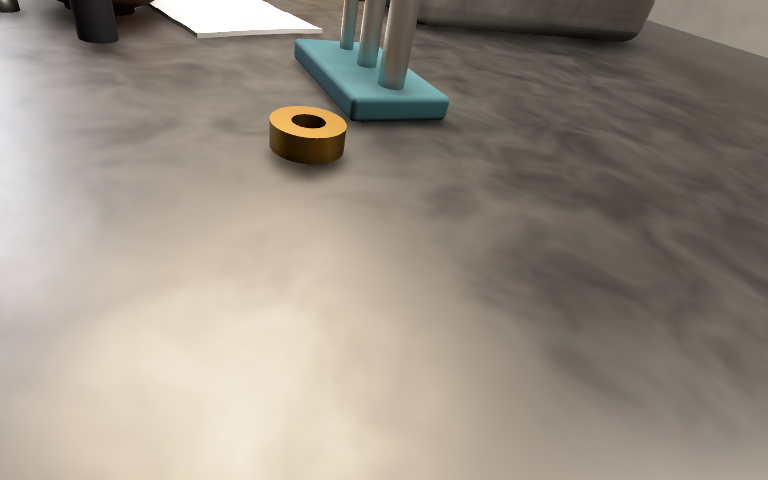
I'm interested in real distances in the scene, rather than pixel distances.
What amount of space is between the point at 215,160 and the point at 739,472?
0.818 ft

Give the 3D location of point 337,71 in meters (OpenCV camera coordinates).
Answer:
(-0.035, -0.127, 0.326)

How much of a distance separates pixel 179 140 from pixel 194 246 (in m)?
0.095

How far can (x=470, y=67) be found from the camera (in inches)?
18.65

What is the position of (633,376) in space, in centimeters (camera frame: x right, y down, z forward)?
(9.2, 5.0, 16.0)

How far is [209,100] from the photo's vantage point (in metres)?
0.290

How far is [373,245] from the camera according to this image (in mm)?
195

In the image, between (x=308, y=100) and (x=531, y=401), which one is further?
(x=308, y=100)

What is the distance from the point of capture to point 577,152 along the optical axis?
32.8 cm

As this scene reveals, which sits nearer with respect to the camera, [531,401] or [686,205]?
[531,401]

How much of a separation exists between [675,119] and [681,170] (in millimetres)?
151

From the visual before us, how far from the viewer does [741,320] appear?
19.8 cm

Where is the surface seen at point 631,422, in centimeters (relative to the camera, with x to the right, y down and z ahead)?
(8.2, 6.0, 14.4)

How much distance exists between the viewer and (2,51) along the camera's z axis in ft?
0.970

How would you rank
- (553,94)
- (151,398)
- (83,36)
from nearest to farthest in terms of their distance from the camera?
(151,398), (83,36), (553,94)

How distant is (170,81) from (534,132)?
274mm

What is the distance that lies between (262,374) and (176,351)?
1.11 inches

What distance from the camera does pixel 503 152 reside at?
0.304m

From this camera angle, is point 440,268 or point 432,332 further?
point 440,268

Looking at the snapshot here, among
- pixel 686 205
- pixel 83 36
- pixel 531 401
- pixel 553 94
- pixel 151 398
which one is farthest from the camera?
pixel 553 94

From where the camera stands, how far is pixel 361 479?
0.115 meters

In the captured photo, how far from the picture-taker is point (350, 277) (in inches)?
6.94

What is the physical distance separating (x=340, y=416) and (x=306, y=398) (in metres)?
0.012
